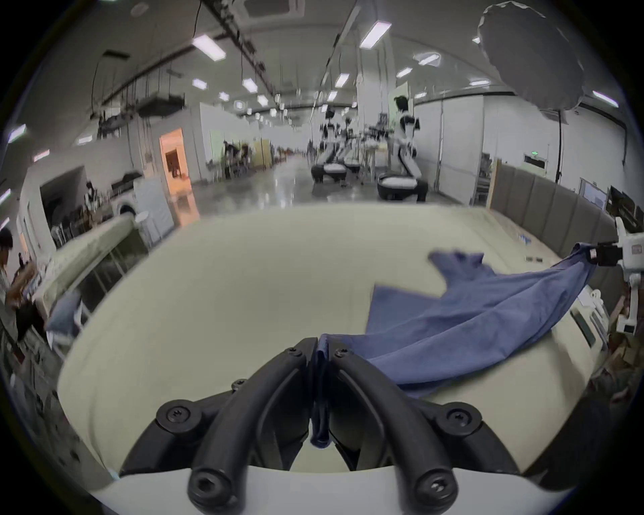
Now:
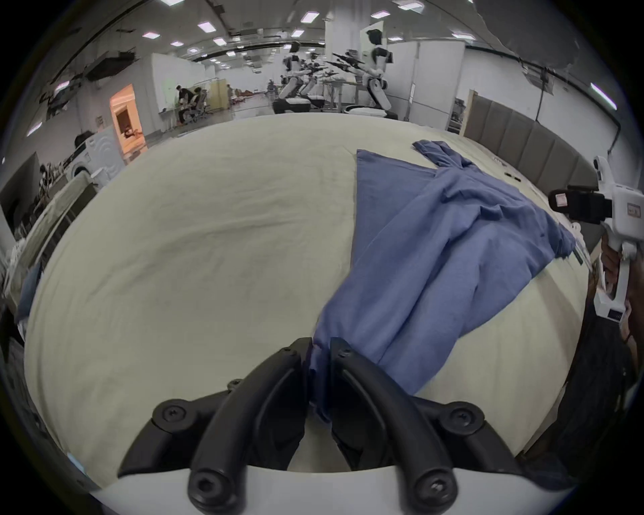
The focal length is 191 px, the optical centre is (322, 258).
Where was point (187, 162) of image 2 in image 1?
[230, 269]
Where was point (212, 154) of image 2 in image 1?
[251, 268]
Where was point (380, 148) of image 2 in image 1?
[395, 273]
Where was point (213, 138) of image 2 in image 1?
[253, 236]
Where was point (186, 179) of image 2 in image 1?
[231, 299]
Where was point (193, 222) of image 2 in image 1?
[241, 356]
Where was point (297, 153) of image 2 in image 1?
[322, 286]
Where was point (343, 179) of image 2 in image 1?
[352, 329]
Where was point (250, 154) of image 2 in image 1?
[283, 280]
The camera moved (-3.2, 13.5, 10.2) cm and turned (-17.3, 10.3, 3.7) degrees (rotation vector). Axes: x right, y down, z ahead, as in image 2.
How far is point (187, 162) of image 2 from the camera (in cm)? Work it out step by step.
In image 1: (230, 269)
Lens distortion: too large to triangulate
Depth: about 33.7 cm
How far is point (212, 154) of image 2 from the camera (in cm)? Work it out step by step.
In image 1: (251, 268)
Lens distortion: too large to triangulate
Depth: about 34.7 cm
